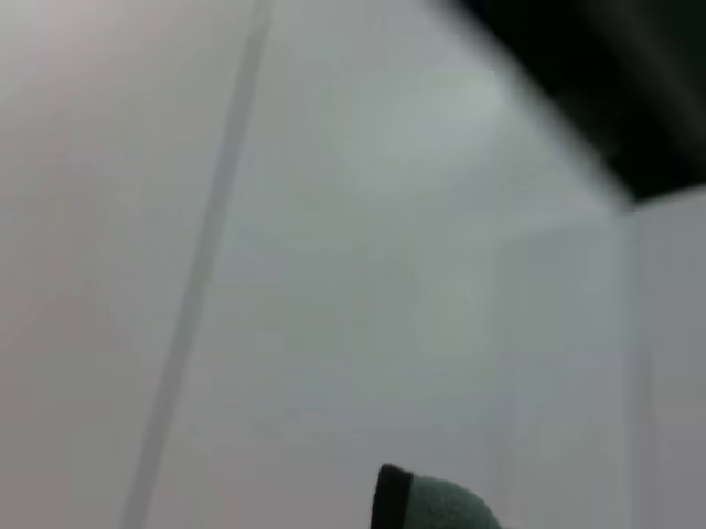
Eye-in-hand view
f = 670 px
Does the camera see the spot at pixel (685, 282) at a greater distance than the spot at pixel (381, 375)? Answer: yes
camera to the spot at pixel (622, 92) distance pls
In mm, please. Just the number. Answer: 2787
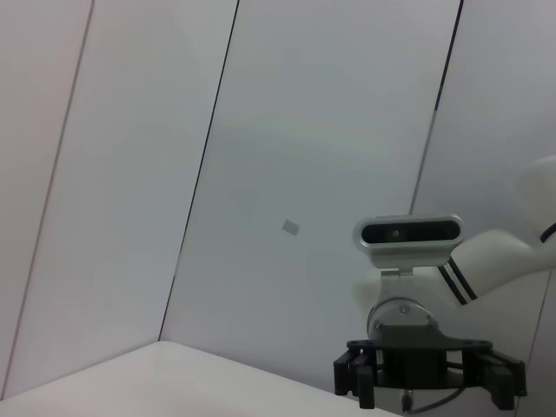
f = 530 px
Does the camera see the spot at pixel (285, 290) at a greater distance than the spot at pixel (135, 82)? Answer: yes
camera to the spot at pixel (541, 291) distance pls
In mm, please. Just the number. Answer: 843
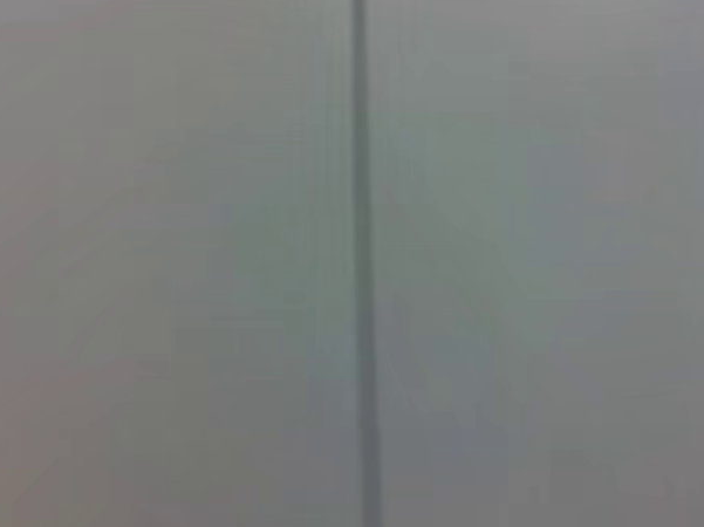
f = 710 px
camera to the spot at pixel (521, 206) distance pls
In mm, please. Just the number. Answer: 461
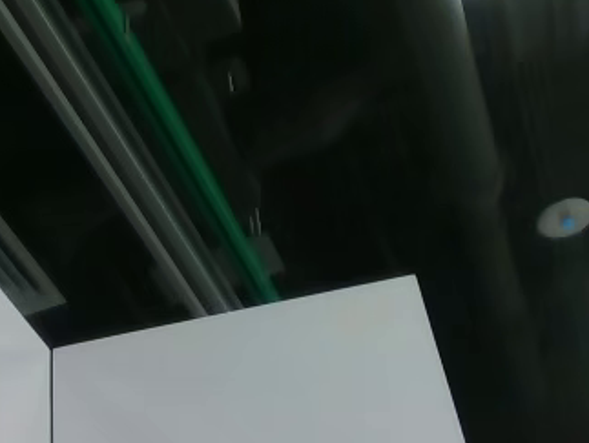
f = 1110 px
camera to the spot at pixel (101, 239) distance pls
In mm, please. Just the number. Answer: 2997
